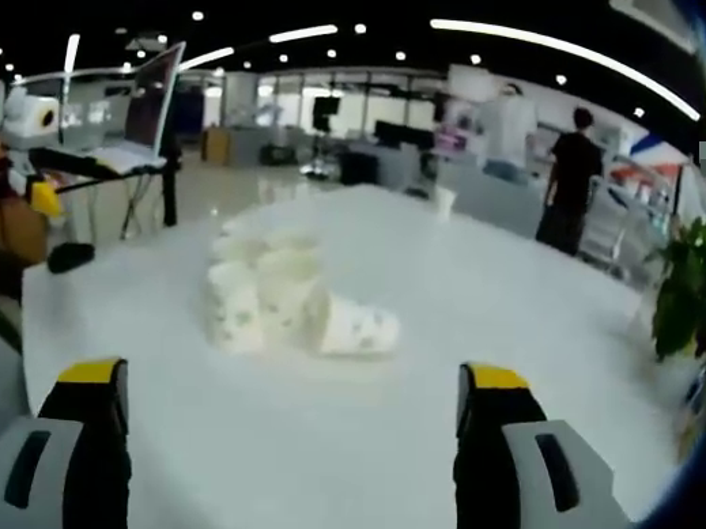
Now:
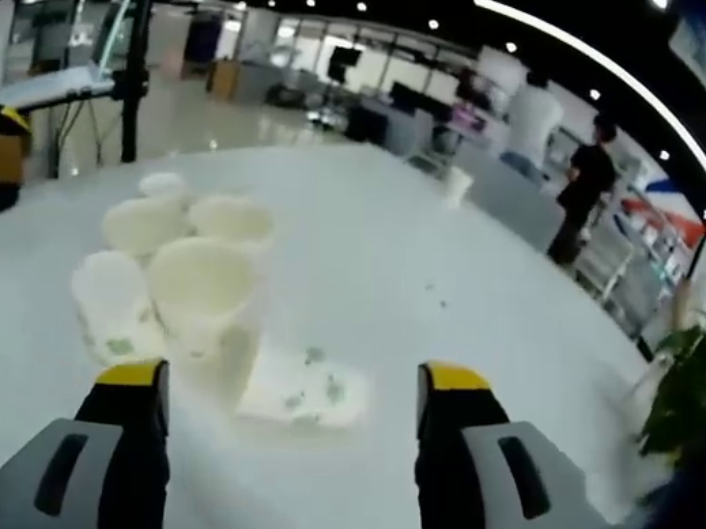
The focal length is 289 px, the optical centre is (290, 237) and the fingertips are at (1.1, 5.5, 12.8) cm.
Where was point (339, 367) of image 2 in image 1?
[378, 307]
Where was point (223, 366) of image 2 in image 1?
[305, 327]
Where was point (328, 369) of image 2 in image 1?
[373, 309]
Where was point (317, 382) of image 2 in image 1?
[368, 315]
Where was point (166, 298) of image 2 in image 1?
[268, 285]
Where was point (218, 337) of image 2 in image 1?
[301, 306]
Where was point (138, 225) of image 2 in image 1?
[234, 249]
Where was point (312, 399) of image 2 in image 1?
[366, 326]
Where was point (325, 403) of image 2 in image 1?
[374, 327]
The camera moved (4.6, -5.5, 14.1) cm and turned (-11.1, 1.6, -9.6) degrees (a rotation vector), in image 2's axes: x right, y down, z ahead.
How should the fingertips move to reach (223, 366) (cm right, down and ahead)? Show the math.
Same point in image 1: (305, 327)
Lens distortion: small
Without the rotation = (305, 327) rotated by (11.1, -1.6, 9.6) degrees = (286, 269)
Disparity in y = 269 - 366 = -97 px
Pixels from centre = 269 - 237 = 32 px
Depth = (focal length * move down - pixels from centre * move ahead) / disparity = (289 * (-5.5) - 32 * 14.1) / (-97) = (-1589.5 - 451.2) / (-97) = -2040.7 / (-97) = 21.0 cm
Right of the camera: about -5.3 cm
Down from the camera: about 10.3 cm
From the fingertips = (right, down, depth) - fingertips = (-5.3, 10.3, 21.0) - (1.1, 5.5, 12.8) = (-6.4, 4.8, 8.2) cm
Between the fingers? no
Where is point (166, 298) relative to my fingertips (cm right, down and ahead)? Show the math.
Same point in image 1: (268, 285)
Lens distortion: too large to triangulate
Depth: about 16.0 cm
Right of the camera: about -7.4 cm
Down from the camera: about 3.7 cm
From the fingertips = (right, down, depth) - fingertips = (-7.4, 3.7, 16.0) - (1.1, 5.5, 12.8) = (-8.5, -1.8, 3.2) cm
Between the fingers? no
